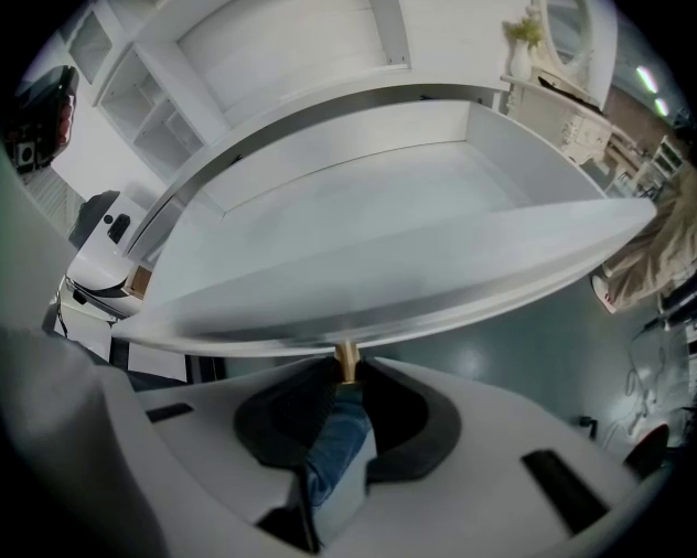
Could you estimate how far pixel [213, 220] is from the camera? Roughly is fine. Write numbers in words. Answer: Two hundred ninety-two millimetres.
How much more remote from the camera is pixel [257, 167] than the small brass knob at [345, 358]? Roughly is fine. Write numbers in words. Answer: One hundred forty-eight millimetres.
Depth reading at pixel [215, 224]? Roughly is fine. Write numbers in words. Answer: Two hundred ninety-seven millimetres.
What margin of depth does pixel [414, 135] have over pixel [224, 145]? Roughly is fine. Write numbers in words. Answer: Fifty-three millimetres.
